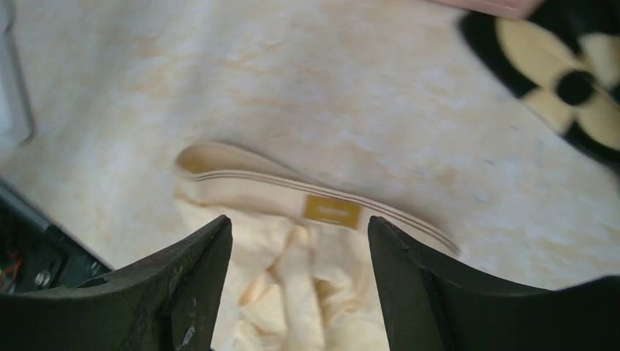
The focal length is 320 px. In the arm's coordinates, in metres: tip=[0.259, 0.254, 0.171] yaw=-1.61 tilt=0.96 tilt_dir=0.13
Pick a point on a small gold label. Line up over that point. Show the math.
Small gold label: pixel (334, 211)
Spot straight below the gripper: (342, 210)
Error right in the image ≈ -0.007 m
Error up in the image ≈ -0.001 m
Image right, in the arm's axes = (cos(yaw), sin(yaw)) = (cos(-1.61), sin(-1.61)) = (-0.039, -0.999)
Image up, in the arm's axes = (-sin(yaw), cos(yaw)) = (0.999, -0.039)
Move = error right × image right + error up × image up = -0.007 × (-0.039, -0.999) + (-0.001) × (0.999, -0.039) = (-0.001, 0.007) m
Goal = tip + move = (0.259, 0.254) + (-0.001, 0.007) = (0.258, 0.261) m
Length of the move = √((-0.001)² + 0.007²) = 0.007 m
Lined up before the move (within 0.02 m)? 0.007 < 0.02, so yes
